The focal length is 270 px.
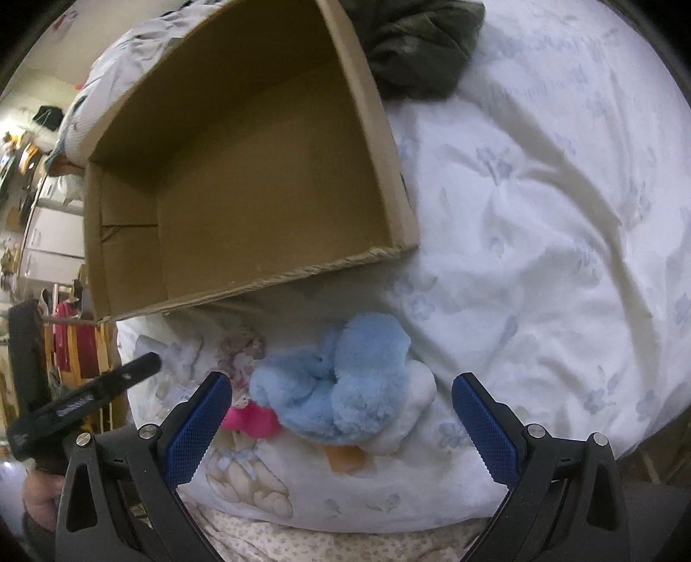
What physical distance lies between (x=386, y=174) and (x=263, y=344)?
0.532 ft

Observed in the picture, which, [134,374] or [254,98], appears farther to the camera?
[254,98]

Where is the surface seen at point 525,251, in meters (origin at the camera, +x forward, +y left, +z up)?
(0.123, -0.104, 0.027)

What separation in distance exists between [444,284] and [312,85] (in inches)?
7.52

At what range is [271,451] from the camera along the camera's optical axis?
188mm

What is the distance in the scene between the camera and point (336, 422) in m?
0.12

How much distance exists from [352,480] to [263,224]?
20.9 centimetres

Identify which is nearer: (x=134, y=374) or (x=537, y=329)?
(x=537, y=329)

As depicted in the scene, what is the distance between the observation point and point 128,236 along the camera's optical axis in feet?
0.72

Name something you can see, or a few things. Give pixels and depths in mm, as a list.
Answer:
- cardboard box (268, 164): 193 mm
- blue plush toy (346, 389): 121 mm
- white flowered duvet (540, 216): 130 mm

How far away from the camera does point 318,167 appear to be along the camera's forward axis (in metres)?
0.18

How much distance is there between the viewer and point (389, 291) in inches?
5.84

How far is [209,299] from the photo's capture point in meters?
0.11

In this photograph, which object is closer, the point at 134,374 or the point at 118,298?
the point at 134,374

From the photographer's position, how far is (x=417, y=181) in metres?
0.17

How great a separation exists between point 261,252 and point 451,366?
0.16 metres

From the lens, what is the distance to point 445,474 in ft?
0.45

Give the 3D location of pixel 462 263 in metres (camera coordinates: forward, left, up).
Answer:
(0.136, -0.066, 0.020)
